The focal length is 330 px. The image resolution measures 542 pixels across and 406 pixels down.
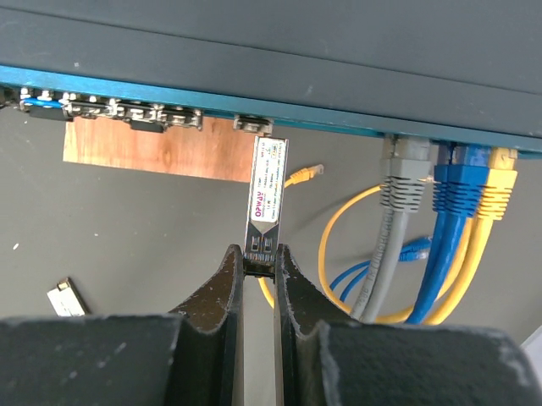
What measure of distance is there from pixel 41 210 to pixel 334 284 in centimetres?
36.4

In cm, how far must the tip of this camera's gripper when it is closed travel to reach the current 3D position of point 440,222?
8.3

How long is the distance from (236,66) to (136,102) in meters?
0.036

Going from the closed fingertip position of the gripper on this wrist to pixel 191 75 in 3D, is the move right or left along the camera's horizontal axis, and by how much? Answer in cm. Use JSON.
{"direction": "left", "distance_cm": 2.1}

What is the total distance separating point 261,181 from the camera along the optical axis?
0.419 feet

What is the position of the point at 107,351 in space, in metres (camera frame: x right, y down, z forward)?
(-0.016, 0.014, 0.032)

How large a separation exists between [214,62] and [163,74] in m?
0.016

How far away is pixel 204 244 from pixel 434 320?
0.286 meters

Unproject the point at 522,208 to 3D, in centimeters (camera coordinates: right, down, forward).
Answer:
(34.9, 0.4, 45.4)

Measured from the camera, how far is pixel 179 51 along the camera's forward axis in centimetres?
10.3

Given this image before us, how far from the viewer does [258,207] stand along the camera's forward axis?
12.9cm

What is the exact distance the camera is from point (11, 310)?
1.266 ft

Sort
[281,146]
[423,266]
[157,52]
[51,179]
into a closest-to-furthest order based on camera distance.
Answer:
[157,52], [281,146], [51,179], [423,266]

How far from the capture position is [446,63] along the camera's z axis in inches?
4.59

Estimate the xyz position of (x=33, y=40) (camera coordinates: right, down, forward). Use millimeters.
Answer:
(-70, -49, 97)

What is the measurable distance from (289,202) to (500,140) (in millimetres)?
296

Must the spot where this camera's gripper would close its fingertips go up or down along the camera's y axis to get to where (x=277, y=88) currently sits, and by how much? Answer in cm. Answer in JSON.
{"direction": "up", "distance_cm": 5.9}

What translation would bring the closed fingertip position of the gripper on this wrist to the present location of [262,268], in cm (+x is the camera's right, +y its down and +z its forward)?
(0.0, 0.3, -2.5)

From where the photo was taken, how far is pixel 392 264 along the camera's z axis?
0.150 meters

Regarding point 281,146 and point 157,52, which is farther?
point 281,146

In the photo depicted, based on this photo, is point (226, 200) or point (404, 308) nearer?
point (226, 200)

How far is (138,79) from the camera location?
0.338ft

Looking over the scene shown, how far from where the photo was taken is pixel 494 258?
0.455 meters

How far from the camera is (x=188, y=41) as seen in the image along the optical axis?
10.3 cm

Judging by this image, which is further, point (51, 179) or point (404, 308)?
point (404, 308)

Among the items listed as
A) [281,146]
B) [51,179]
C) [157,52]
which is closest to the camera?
[157,52]

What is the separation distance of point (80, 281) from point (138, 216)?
0.104 m
